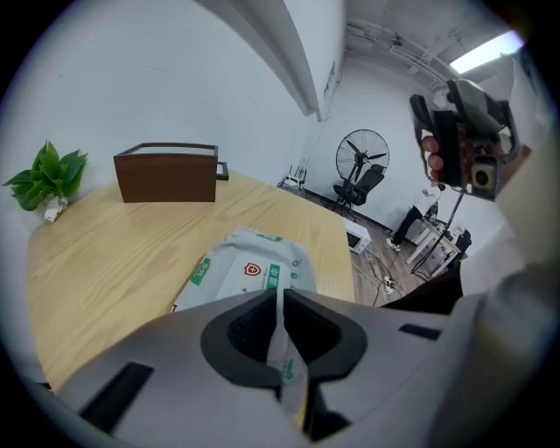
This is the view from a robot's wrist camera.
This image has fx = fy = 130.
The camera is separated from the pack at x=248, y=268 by 13.1 cm.
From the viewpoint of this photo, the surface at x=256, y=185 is 41.0 cm away.
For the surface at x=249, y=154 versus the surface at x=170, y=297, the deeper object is the surface at x=249, y=154.
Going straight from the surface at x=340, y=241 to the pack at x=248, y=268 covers 23.8 cm.
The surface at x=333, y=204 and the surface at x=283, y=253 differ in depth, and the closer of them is the surface at x=283, y=253.
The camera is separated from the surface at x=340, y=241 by 29.3 cm.
